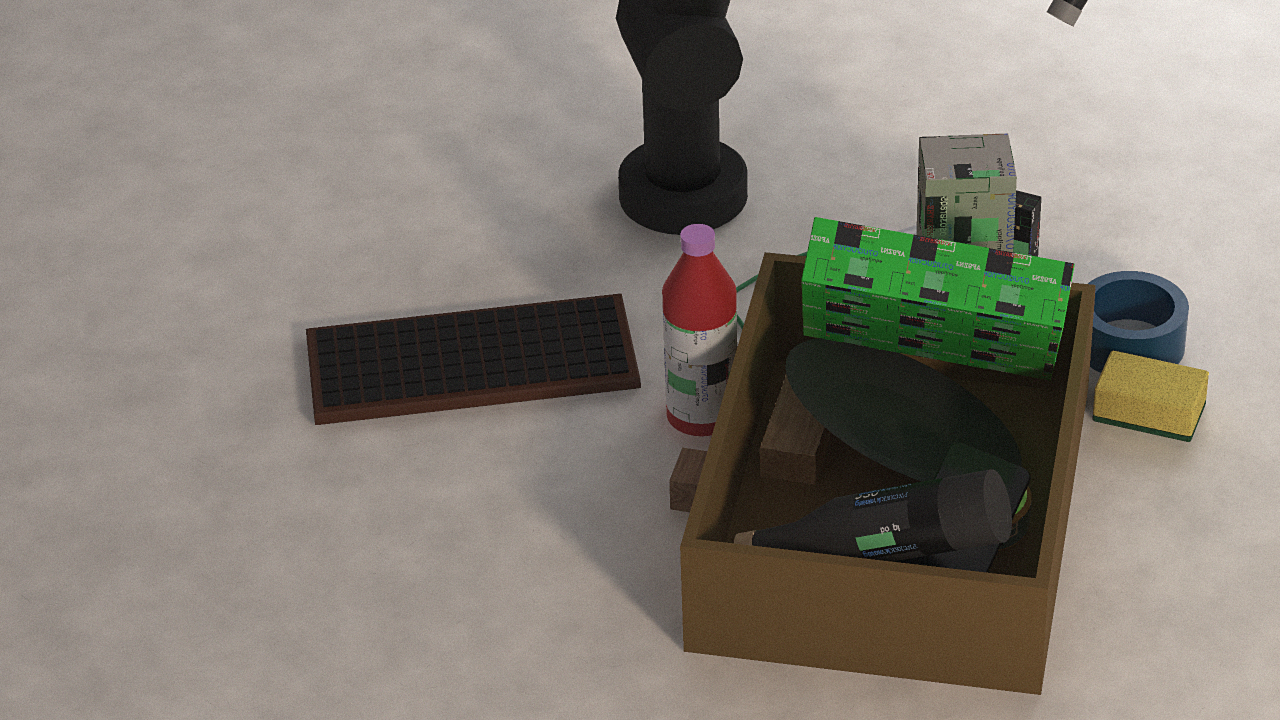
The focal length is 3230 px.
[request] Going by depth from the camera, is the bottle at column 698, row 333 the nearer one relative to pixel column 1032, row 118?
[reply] Yes.
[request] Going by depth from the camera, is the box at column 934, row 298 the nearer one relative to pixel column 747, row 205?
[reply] Yes.
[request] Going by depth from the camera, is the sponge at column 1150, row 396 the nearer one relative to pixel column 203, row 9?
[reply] Yes.
